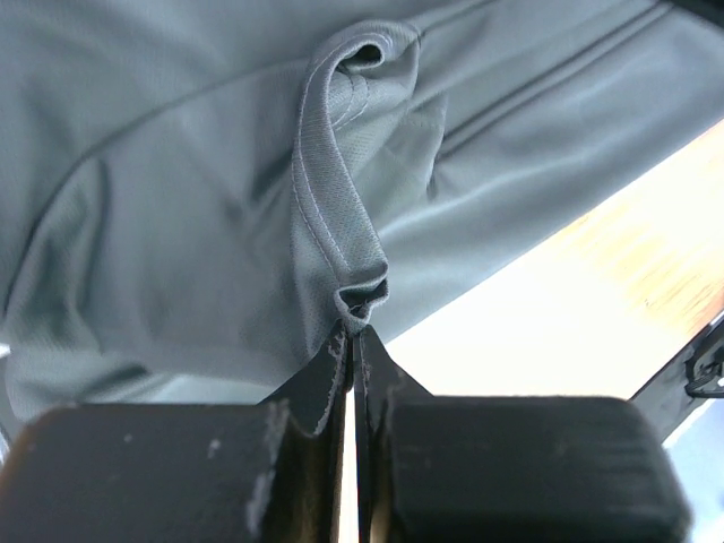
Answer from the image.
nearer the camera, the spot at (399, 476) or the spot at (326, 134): the spot at (399, 476)
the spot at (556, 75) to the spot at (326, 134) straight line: 0.15 m
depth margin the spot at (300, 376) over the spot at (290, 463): 0.06 m
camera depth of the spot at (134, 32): 0.14 m
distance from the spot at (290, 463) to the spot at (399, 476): 0.01 m
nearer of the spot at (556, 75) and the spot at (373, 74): the spot at (373, 74)
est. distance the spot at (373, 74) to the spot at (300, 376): 0.13 m
